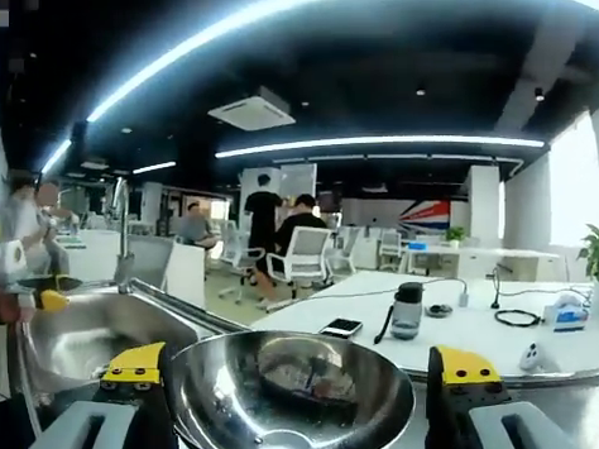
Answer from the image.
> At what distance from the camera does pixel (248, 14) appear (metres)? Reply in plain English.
Pixel (248, 14) lies at roughly 1.62 m from the camera.
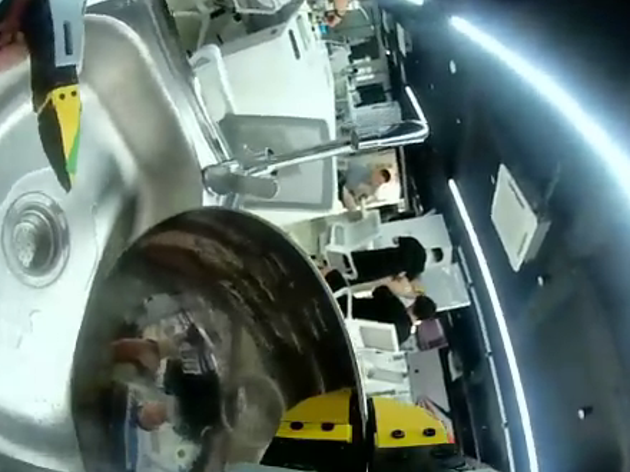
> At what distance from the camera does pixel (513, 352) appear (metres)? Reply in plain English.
Pixel (513, 352) lies at roughly 3.26 m from the camera.
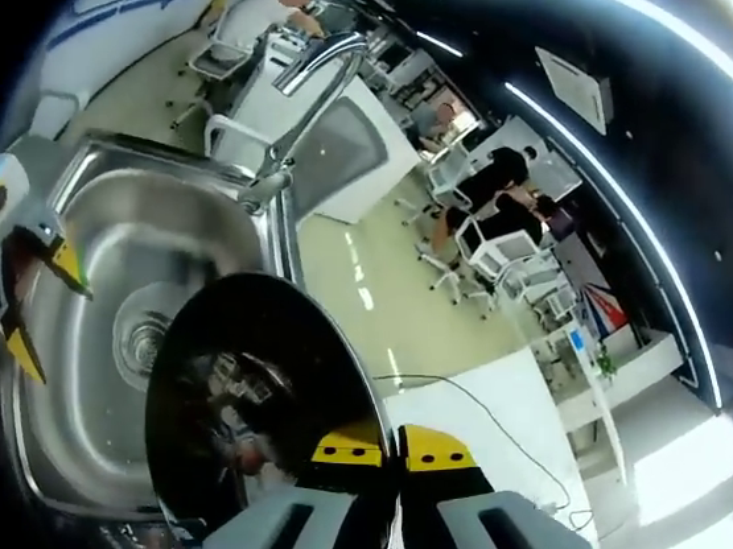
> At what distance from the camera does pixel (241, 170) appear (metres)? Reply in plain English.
Pixel (241, 170) lies at roughly 0.44 m from the camera.
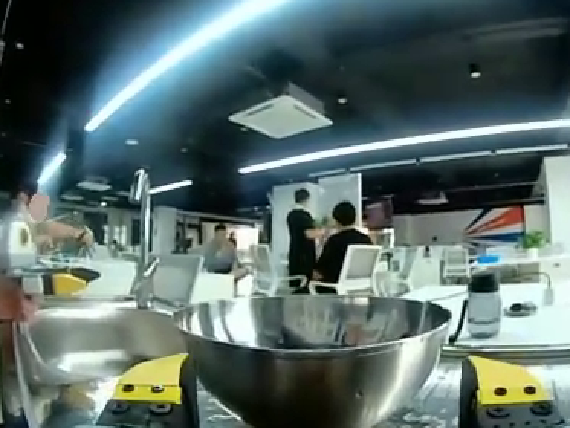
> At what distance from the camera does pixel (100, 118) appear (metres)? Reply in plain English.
Pixel (100, 118) lies at roughly 3.79 m from the camera.
